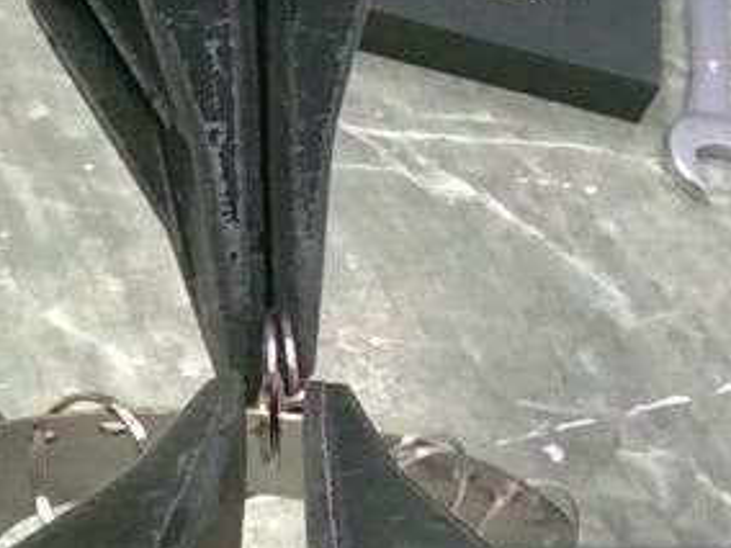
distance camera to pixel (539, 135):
49.5 centimetres.
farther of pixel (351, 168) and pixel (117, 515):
Pixel (351, 168).
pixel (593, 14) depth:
50.8 centimetres.
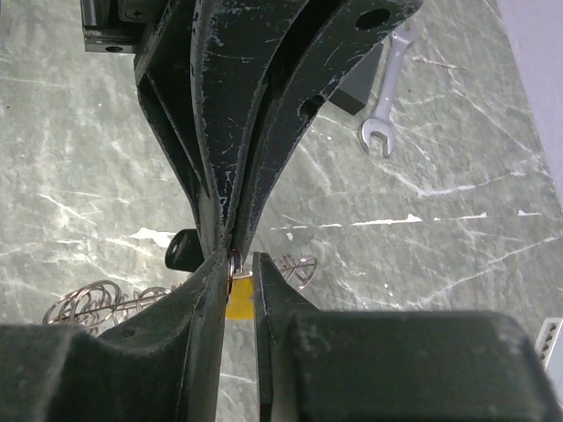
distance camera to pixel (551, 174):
61.3 centimetres.
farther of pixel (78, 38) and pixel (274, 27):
Pixel (78, 38).
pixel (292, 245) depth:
39.8 centimetres.
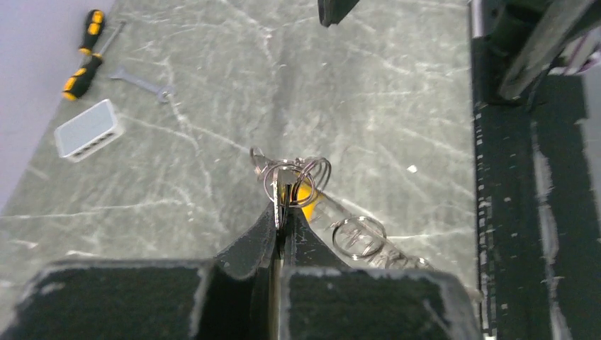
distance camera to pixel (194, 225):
42.1 centimetres.
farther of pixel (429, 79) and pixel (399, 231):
Pixel (429, 79).
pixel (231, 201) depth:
42.3 centimetres.
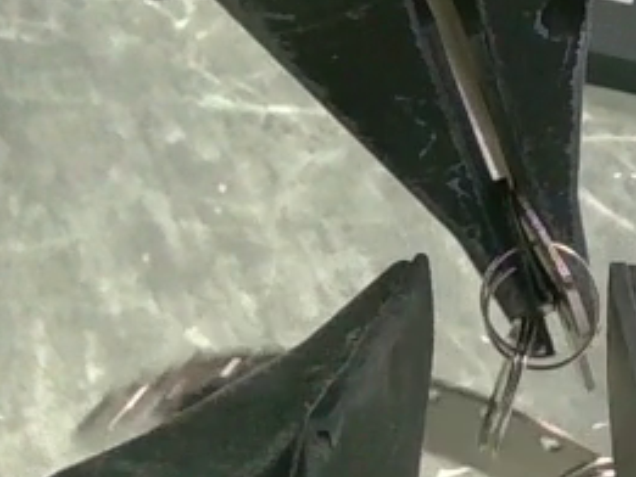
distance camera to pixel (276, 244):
46.8 centimetres.
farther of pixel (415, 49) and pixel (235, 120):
Pixel (235, 120).
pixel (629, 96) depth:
50.8 centimetres.
